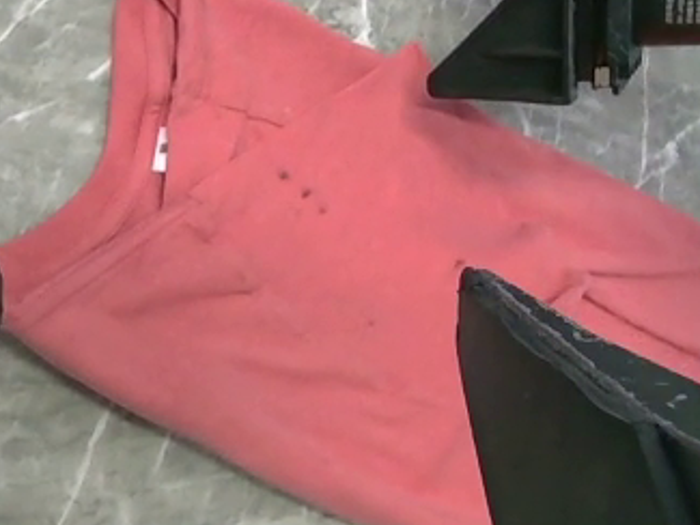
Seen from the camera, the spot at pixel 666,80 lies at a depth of 0.652 metres.
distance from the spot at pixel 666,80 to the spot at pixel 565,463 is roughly 0.611 metres
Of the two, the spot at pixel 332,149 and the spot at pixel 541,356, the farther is the spot at pixel 332,149.
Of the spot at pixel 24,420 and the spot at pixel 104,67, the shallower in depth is the spot at pixel 24,420.
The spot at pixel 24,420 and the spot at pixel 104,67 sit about 0.172 metres from each other.
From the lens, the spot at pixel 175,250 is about 0.384 metres away.
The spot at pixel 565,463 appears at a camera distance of 0.102 metres.
